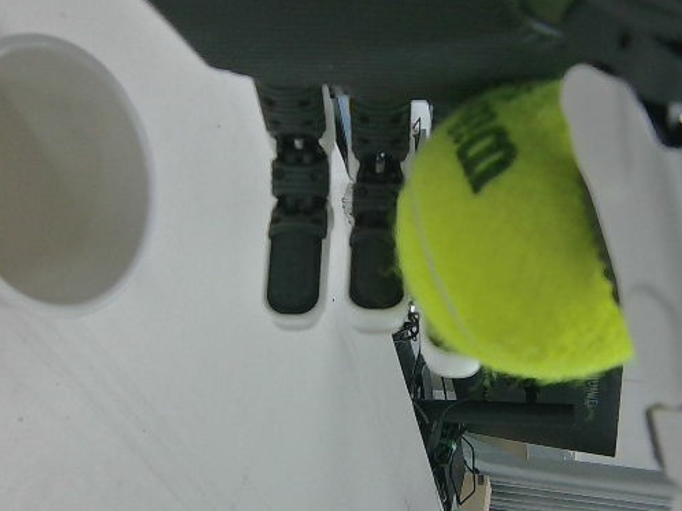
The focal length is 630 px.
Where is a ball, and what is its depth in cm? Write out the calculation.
Position in the image: (501, 252)
Endpoints: (461, 108), (536, 379)
Span in pixels = √((536 - 461)² + (379 - 108)²) = 281 px
Real span ≈ 4.8 cm
Distance from the camera = focal length · real span / span in pixels = 630 · 4.8 / 281 = 10.8 cm
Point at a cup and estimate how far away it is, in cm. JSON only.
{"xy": [45, 148], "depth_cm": 27.1}
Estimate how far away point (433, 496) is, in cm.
122.2
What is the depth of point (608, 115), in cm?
7.9
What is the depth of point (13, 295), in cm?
22.5
